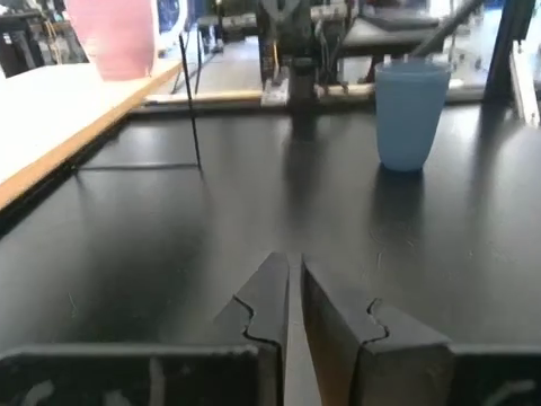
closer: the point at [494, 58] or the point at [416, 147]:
point at [416, 147]
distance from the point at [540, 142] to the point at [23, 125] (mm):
622
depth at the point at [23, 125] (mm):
262
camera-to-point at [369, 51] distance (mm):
1142
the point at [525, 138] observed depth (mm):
541
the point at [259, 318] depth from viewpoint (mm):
65
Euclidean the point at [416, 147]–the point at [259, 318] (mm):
440
